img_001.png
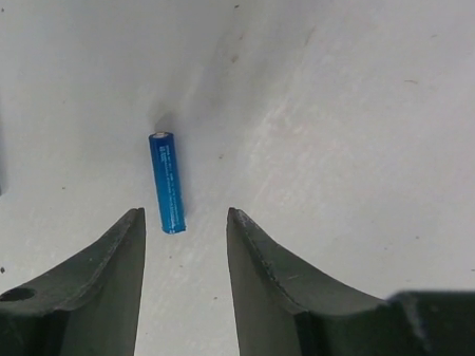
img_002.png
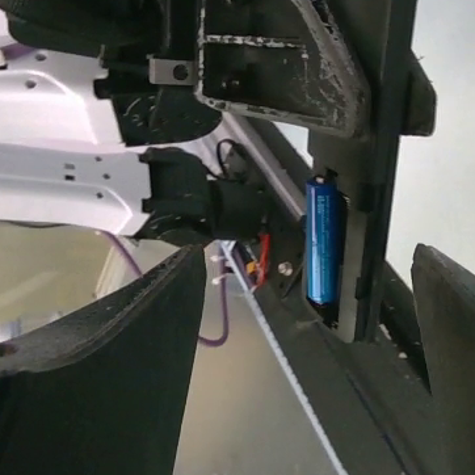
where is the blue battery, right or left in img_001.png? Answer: left
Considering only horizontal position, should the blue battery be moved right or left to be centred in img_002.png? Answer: left
